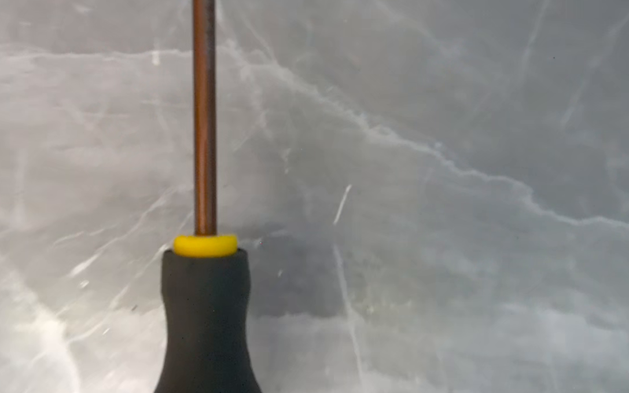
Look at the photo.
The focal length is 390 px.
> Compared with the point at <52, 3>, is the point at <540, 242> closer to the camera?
No
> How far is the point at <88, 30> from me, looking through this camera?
109 mm
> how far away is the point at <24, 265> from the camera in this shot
112 mm
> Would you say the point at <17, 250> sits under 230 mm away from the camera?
Yes
